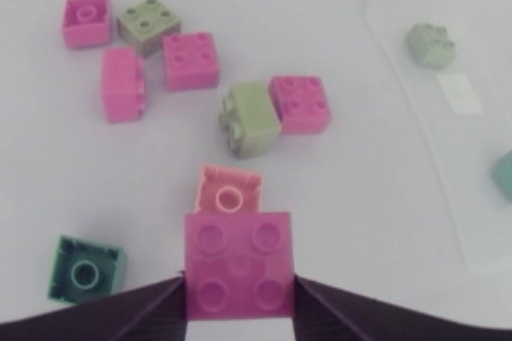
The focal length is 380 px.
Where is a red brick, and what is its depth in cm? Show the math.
Location: (238, 263)
Opposite edges: (184, 265), (291, 265)
Size in pixels = 291 - 184 = 107 px
Real size ≈ 2.9 cm
Depth = focal length × real size / size in pixels = 380 × 2.9 / 107 = 10.3 cm
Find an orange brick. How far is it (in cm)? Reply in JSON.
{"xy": [226, 191], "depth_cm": 18.9}
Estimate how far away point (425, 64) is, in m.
0.280
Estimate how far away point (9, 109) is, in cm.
20.4
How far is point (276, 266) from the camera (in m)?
0.099
